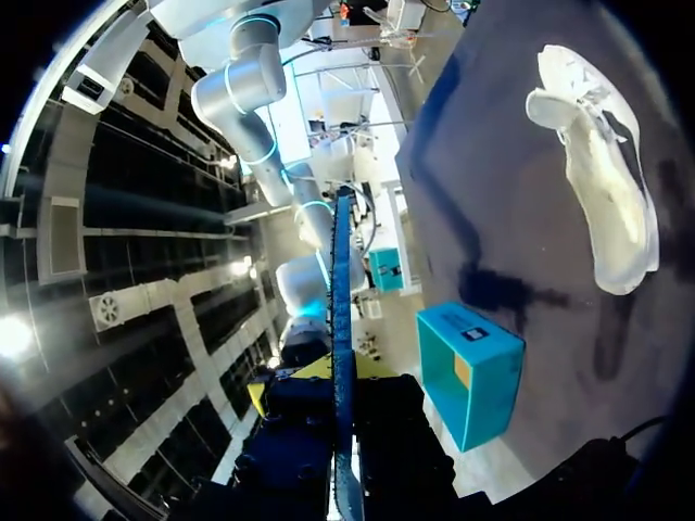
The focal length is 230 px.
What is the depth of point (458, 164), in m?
0.490
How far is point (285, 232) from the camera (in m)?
7.072
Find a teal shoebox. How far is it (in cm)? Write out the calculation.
Pixel: (384, 261)
Edge pixels: (382, 248), (389, 290)
Span in pixels = √((389 − 382)² + (290 − 248)²) = 43 px
Actual span ≈ 29.6 cm
Distance from the camera = focal length × actual span ÷ span in pixels = 230 × 29.6 ÷ 43 = 158.3 cm
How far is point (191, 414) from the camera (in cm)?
360.9
